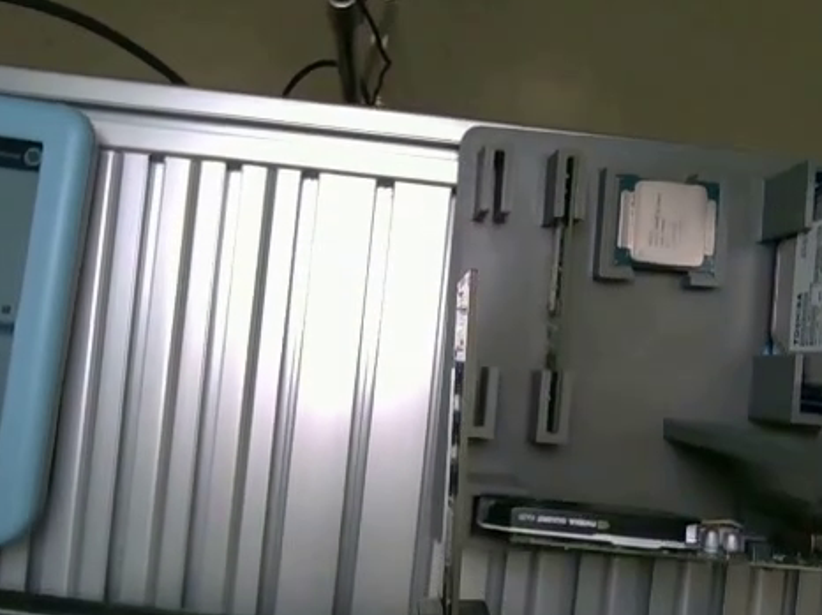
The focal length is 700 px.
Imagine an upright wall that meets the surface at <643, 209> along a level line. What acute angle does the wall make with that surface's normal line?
5 degrees.
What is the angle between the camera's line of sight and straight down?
7 degrees.
